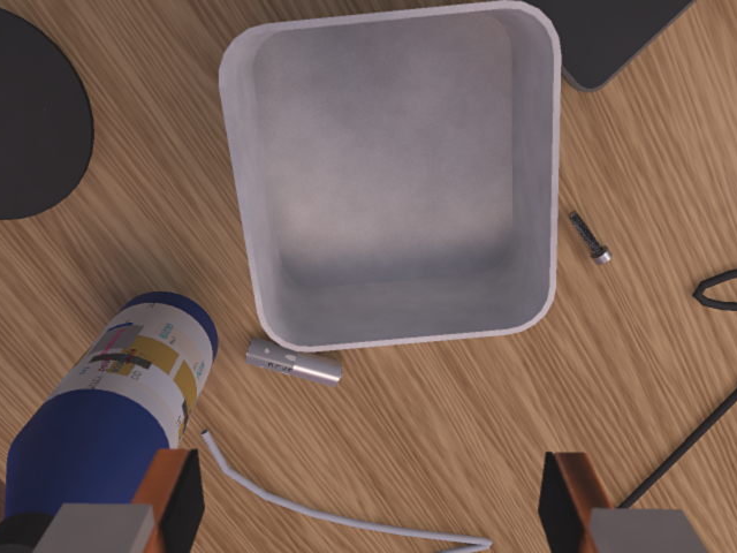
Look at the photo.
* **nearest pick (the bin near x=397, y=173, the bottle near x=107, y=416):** the bottle
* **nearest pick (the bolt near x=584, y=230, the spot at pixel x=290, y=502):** the bolt near x=584, y=230
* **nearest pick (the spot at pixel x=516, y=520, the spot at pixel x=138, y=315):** the spot at pixel x=138, y=315
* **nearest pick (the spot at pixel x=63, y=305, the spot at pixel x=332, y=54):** the spot at pixel x=332, y=54
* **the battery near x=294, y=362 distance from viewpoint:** 32.8 centimeters
